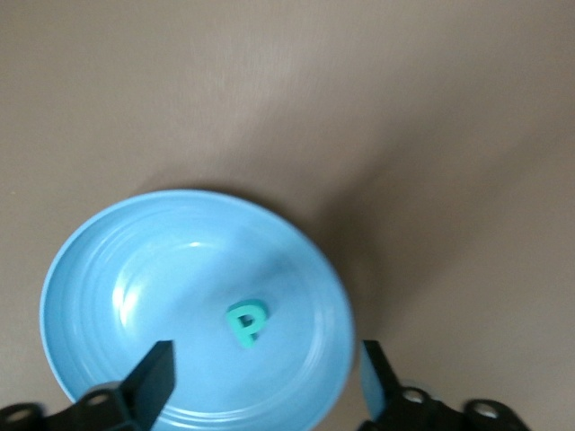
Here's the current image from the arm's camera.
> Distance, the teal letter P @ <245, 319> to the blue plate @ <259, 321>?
1.0cm
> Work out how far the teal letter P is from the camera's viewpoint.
23.3cm
